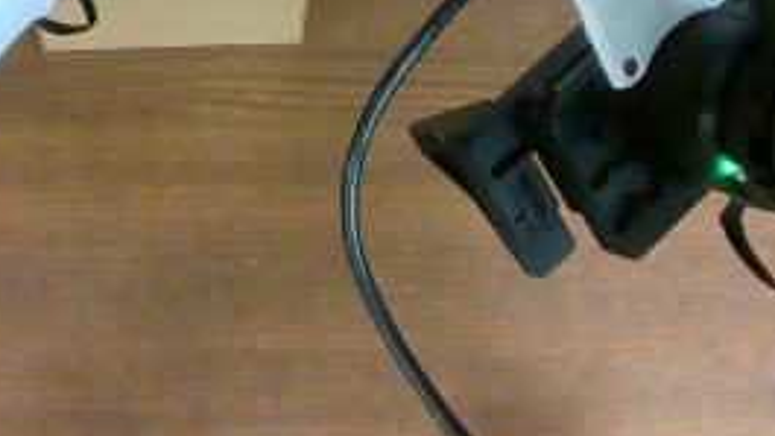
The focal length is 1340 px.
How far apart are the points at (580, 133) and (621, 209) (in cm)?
3.2
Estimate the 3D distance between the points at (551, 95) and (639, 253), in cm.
6.4
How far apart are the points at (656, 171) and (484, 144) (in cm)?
5.7
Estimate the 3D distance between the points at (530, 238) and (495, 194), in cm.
2.2
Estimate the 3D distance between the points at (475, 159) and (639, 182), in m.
0.056
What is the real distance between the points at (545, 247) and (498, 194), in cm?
3.5
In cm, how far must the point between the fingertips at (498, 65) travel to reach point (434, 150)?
5.1
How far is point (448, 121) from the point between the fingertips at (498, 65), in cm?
7.9
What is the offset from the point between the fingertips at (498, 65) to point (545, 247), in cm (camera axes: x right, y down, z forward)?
0.1, 6.1, -7.4
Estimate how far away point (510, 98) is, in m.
0.436
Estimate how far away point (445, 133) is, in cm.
44.6
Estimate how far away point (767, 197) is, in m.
0.401
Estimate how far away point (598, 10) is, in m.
0.537
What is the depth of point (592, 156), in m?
0.427
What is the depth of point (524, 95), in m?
0.433
